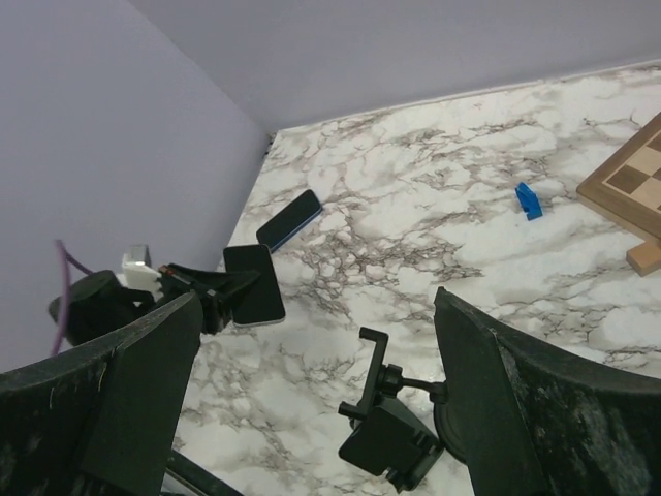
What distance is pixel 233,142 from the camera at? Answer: 942 mm
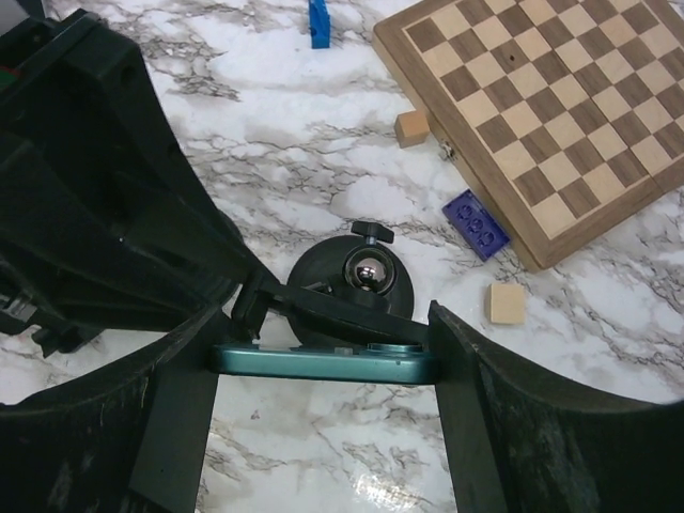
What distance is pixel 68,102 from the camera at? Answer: 131 mm
